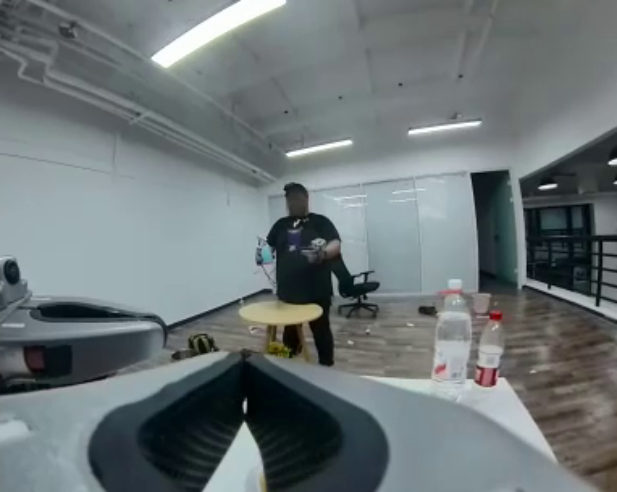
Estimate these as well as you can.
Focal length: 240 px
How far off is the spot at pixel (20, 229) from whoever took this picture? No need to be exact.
1.2 meters
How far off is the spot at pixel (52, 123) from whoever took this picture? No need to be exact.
1.4 meters
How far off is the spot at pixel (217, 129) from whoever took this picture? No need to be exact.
3.7 meters
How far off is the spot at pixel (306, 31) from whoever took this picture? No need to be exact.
2.3 meters
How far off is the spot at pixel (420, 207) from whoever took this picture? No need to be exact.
4.7 meters
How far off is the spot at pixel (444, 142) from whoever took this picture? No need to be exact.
4.5 meters
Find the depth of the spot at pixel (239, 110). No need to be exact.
3.8 meters
